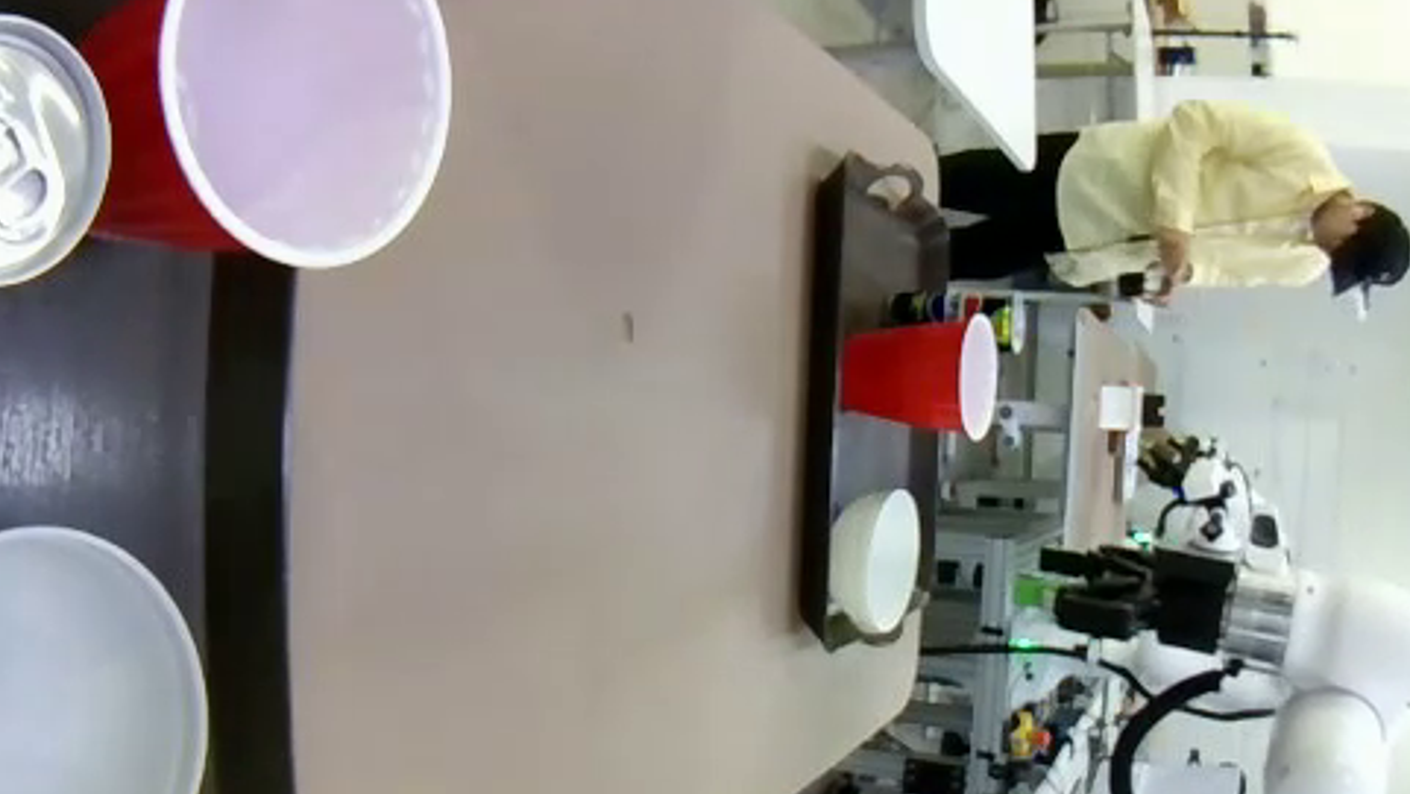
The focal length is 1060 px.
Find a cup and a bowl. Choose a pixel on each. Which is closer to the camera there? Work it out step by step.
Cup: at (927, 379), depth ≈ 79.6 cm
Bowl: at (27, 704), depth ≈ 26.7 cm
Comparison: 26.7 < 79.6
Answer: bowl
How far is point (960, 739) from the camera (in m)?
2.722
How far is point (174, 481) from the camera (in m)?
0.317
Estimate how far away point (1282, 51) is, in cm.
379.4
